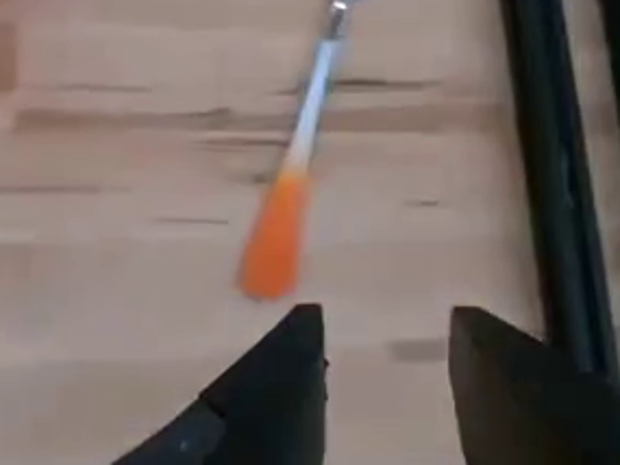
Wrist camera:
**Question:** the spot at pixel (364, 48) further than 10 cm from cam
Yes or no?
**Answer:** Yes.

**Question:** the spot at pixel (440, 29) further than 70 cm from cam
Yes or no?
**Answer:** No.

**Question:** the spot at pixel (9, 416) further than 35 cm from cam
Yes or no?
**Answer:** No.

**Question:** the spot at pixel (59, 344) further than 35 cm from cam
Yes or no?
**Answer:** No.

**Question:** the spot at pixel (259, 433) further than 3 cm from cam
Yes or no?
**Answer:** Yes.

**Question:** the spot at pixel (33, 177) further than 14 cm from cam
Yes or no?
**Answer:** Yes.

